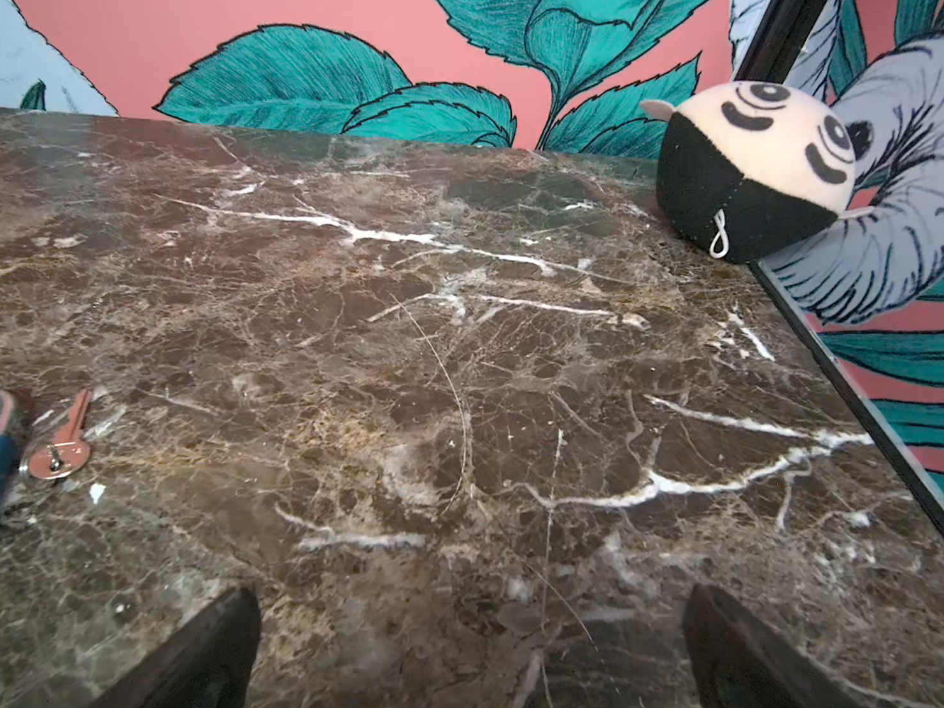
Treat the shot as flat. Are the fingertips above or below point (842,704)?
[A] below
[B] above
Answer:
B
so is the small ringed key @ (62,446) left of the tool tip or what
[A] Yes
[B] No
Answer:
A
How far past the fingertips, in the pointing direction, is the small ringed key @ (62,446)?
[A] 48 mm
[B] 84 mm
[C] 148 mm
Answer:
B
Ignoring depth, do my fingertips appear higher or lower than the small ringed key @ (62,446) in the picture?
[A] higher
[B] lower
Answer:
B
